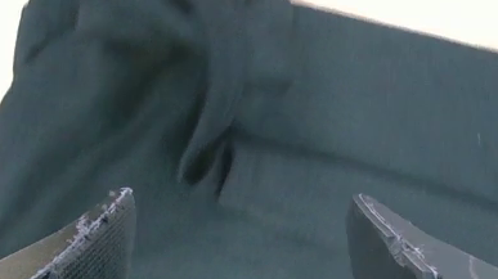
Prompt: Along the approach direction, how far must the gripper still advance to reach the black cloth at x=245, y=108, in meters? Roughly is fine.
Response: The black cloth at x=245, y=108 is 0.08 meters ahead.

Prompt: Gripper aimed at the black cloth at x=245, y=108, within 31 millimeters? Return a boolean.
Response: False

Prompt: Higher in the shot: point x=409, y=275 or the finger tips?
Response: In the shot, the finger tips appear higher than point x=409, y=275.

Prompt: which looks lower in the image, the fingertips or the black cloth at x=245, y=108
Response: In the image, the fingertips appear lower than the black cloth at x=245, y=108.

